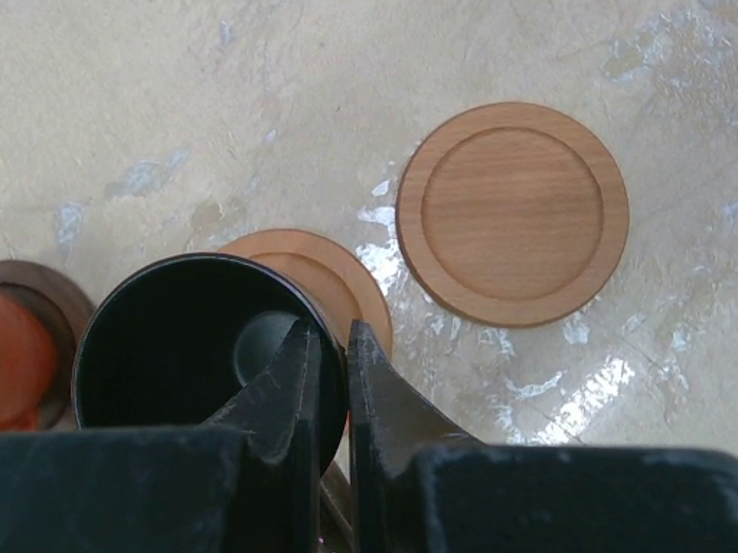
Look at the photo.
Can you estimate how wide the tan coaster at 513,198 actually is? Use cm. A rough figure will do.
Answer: 9cm
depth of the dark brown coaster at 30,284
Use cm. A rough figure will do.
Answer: I'd say 24cm.
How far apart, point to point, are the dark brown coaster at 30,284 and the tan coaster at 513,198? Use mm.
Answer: Roughly 203mm.
